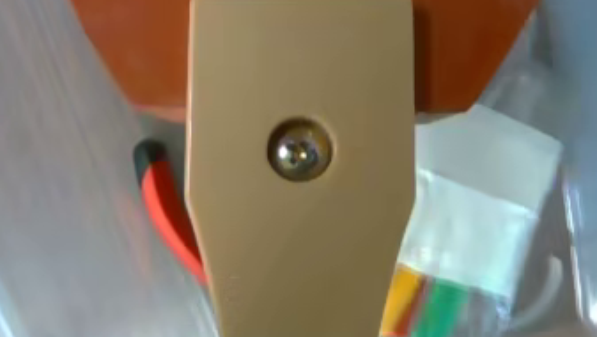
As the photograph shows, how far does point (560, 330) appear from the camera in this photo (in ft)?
0.810

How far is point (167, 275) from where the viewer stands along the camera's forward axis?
24.9 cm

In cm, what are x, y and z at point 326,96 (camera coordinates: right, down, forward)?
(0.3, -0.8, 6.9)

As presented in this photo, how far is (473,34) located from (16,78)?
8.05 inches

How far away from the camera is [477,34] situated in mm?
72

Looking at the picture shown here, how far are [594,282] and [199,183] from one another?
0.728 ft

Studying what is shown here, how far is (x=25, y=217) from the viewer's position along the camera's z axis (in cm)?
24.4

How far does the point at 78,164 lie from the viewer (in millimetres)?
236

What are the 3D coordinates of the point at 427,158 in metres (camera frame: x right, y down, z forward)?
(0.037, -0.003, 0.164)

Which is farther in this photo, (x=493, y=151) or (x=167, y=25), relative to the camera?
(x=493, y=151)

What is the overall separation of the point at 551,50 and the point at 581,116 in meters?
0.028

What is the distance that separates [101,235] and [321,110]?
19.9cm

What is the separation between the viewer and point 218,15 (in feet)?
0.227

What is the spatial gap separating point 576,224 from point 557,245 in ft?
0.038

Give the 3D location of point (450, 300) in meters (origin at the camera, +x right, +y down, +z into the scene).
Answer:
(0.048, 0.042, 0.180)

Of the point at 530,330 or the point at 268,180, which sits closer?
the point at 268,180

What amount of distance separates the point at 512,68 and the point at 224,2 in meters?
0.171

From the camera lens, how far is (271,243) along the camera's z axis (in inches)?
2.82

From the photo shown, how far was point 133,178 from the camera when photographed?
0.236 m

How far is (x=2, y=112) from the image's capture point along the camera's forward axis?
9.08 inches

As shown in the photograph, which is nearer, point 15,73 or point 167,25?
point 167,25

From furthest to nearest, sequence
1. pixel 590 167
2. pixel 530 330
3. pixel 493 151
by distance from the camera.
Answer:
1. pixel 530 330
2. pixel 590 167
3. pixel 493 151

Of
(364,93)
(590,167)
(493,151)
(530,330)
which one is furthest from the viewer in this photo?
(530,330)
